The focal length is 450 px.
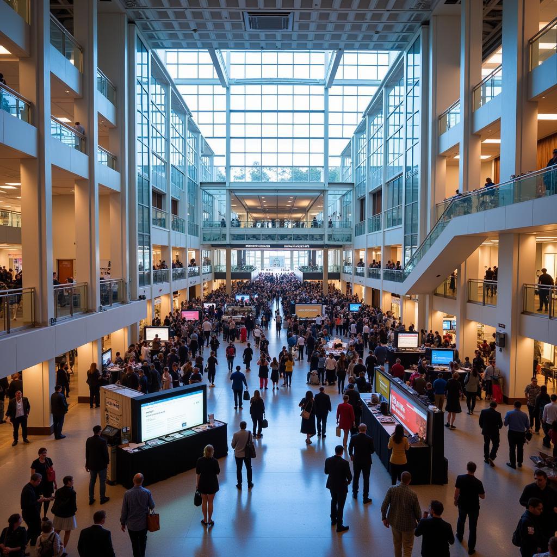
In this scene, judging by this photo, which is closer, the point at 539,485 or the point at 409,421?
the point at 539,485

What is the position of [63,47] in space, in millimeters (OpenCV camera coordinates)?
(-6694, -7185, 13914)

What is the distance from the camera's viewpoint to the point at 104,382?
13602mm

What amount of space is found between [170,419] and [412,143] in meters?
20.5

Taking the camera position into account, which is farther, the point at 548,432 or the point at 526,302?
the point at 526,302

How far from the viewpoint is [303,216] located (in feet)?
243

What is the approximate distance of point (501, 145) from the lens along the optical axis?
14.9 metres

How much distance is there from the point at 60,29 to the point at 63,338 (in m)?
9.40

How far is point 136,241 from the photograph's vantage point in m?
20.6

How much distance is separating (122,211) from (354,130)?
1088 inches

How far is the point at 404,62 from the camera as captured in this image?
25422 millimetres

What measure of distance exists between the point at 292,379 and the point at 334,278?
31.8 m

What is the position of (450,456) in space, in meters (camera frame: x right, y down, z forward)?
(3.71, 3.85, 9.67)

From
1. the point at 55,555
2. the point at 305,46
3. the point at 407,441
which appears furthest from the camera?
the point at 305,46

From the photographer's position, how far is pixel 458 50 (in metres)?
21.0

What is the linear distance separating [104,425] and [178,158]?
87.0 feet

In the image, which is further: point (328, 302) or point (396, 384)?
point (328, 302)

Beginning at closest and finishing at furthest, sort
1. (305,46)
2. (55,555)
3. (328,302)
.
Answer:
1. (55,555)
2. (305,46)
3. (328,302)

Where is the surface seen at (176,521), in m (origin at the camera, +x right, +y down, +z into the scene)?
(-1.63, 3.89, 7.17)

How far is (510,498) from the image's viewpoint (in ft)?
25.8

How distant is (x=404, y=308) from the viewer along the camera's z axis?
25766 mm

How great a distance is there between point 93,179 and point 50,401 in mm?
7751

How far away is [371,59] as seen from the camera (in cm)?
4766
